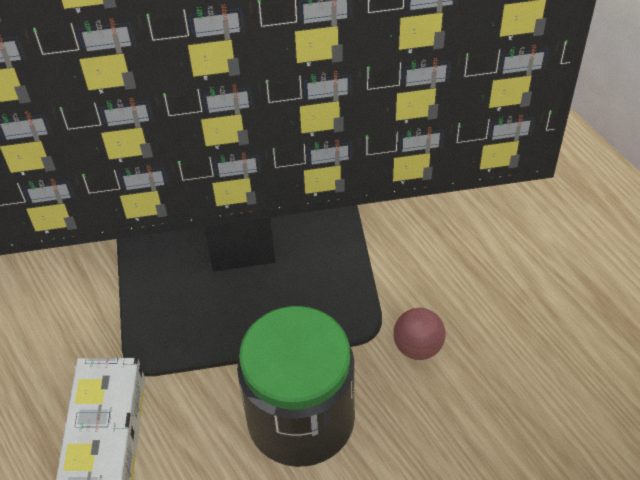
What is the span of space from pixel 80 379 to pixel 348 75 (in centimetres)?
31.8

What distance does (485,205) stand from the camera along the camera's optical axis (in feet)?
3.084

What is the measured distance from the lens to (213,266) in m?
0.886

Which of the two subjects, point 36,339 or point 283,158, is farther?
point 36,339

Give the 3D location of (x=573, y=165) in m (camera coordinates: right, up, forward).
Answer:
(0.239, 0.070, 0.965)

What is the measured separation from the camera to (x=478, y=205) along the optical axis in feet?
3.085

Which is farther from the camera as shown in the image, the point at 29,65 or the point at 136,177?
the point at 136,177

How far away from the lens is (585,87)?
1191mm

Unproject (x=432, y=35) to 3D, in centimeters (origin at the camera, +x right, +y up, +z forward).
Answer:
(7.7, 13.9, 69.5)

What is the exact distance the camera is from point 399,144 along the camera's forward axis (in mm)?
780

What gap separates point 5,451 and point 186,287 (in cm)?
19.8

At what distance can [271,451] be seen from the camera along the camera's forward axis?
0.778m

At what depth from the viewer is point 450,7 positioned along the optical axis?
67.8 cm

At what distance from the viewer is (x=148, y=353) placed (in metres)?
0.846

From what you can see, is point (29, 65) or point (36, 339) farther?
point (36, 339)

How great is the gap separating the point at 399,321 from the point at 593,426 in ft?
0.568

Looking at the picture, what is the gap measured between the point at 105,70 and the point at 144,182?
0.117m
